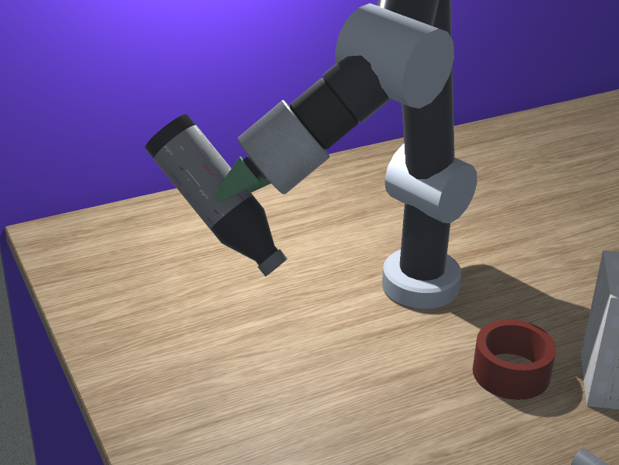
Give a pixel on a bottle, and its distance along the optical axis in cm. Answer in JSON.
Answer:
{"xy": [200, 187], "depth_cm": 109.6}

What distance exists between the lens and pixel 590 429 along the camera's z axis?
1.290 meters

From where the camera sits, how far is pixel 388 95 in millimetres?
1090

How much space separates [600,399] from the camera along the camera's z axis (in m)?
1.314

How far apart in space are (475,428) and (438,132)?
36.4 centimetres

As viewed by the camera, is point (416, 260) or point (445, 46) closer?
point (445, 46)

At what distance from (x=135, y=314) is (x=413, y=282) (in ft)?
1.250

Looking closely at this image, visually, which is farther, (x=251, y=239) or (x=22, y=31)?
(x=22, y=31)

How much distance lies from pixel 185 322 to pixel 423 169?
1.241 ft

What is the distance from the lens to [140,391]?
132.8 centimetres

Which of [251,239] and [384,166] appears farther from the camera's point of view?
[384,166]

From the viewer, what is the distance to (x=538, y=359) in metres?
1.375

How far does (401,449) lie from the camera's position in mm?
1255

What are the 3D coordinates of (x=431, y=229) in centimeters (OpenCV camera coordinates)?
(16.2, -0.5, 142.6)

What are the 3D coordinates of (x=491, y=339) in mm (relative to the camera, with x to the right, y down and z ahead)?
(234, 137, 1378)

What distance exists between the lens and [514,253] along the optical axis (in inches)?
62.71

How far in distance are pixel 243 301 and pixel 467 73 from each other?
65.1cm
